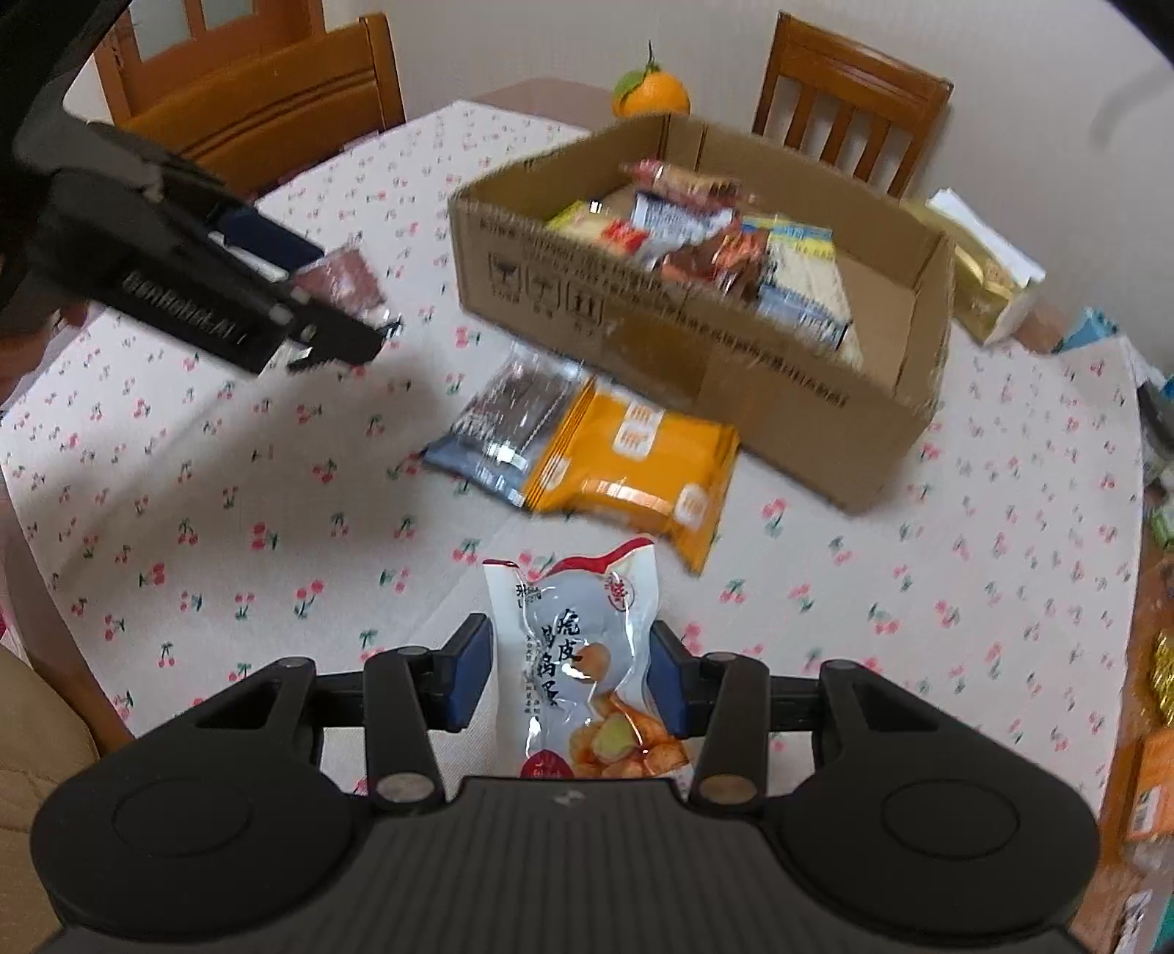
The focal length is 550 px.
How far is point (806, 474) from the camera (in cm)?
24.7
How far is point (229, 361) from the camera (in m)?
0.116
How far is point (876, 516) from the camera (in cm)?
25.1
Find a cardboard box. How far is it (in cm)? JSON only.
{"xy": [698, 352], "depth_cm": 23.2}
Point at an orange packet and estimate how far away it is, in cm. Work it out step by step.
Pixel: (650, 468)
Edge pixels: (551, 438), (723, 503)
Size in the image = √((723 − 551)² + (503 − 438)²) = 184 px
True size ≈ 8.2 cm
Depth = focal length × true size / size in the image = 550 × 8.2 / 184 = 24.5 cm
